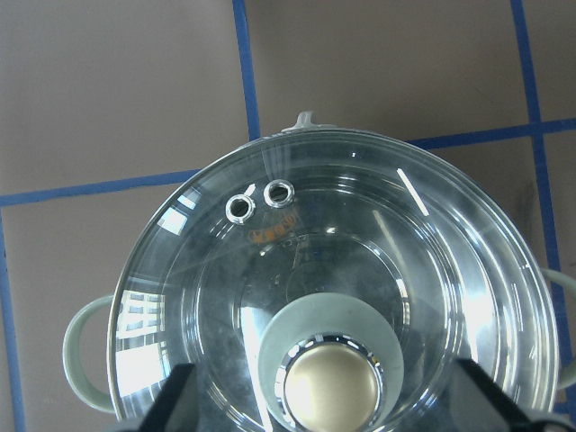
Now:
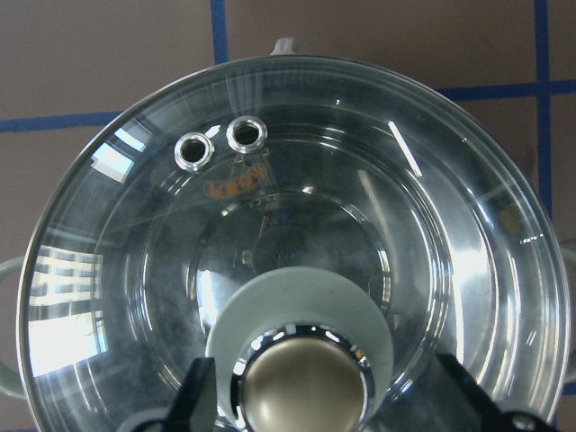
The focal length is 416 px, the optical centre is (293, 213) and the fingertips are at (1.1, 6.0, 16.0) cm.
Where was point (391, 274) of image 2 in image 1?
[408, 299]
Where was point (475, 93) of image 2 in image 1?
[475, 137]
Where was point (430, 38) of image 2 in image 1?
[430, 94]
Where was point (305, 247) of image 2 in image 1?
[331, 278]
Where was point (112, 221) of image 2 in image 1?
[176, 265]
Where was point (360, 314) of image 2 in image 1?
[375, 329]
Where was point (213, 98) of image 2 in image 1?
[252, 166]
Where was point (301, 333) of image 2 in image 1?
[328, 341]
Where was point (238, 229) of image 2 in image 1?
[275, 265]
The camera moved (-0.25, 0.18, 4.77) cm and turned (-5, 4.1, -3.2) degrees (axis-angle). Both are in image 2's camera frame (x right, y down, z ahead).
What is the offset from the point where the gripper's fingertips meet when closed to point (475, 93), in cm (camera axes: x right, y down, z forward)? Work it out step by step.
Match in image 1: (475, 137)
Lens distortion: small
Without the rotation = (475, 137) rotated by (5, -4.1, 3.2) degrees = (448, 111)
Disparity in x = 448 − 475 = -27 px
Pixels from centre = 448 − 293 = 155 px
Depth = (focal length × move right − pixels from centre × move ahead) ÷ disparity = (416 × (-0.25) − 155 × 4.77) ÷ (-27) = (-104 − 739.35) ÷ (-27) = -843.35 ÷ (-27) = 31.2 cm
Right of the camera = (x − centre x) × depth ÷ focal length = (475 − 293) × 31.2 ÷ 416 = 13.6 cm
Down from the camera = (y − centre y) × depth ÷ focal length = (93 − 213) × 31.2 ÷ 416 = -9.0 cm
Offset = (right, down, depth) − fingertips = (13.6, -9.0, 31.2) − (1.1, 6.0, 16.0) = (12.5, -15.0, 15.2) cm
Between the fingers? no
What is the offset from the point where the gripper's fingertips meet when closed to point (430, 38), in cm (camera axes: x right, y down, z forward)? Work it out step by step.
Match in image 1: (430, 94)
Lens distortion: small
Without the rotation = (430, 94) rotated by (5, -4.1, 3.2) degrees = (408, 64)
Disparity in y = 64 − 38 = 26 px
Pixels from centre = 64 − 213 = -149 px
Depth = (focal length × move down − pixels from centre × move ahead) ÷ disparity = (416 × 0.18 − (-149) × 4.77) ÷ 26 = (74.88 − (-710.73)) ÷ 26 = 785.61 ÷ 26 = 30.2 cm
Right of the camera = (x − centre x) × depth ÷ focal length = (430 − 293) × 30.2 ÷ 416 = 9.9 cm
Down from the camera = (y − centre y) × depth ÷ focal length = (38 − 213) × 30.2 ÷ 416 = -12.7 cm
Offset = (right, down, depth) − fingertips = (9.9, -12.7, 30.2) − (1.1, 6.0, 16.0) = (8.8, -18.7, 14.2) cm
Between the fingers? no
